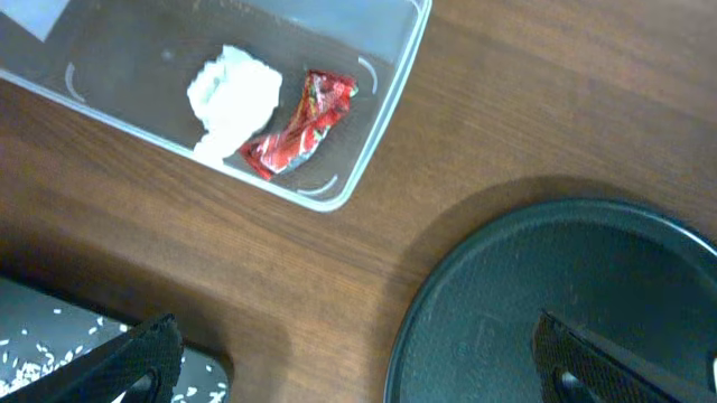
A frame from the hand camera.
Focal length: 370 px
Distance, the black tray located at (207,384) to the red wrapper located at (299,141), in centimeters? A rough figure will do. About 21 cm
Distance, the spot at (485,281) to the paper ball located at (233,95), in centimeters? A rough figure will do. About 27 cm
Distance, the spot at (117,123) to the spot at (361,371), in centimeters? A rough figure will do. About 31 cm
